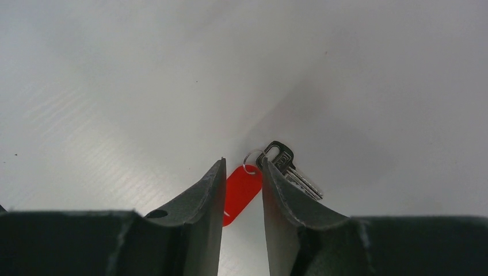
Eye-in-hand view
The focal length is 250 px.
> How far are the gripper fingertips from the red key seen at x=240, y=192?
The red key seen at x=240, y=192 is 2.9cm away.
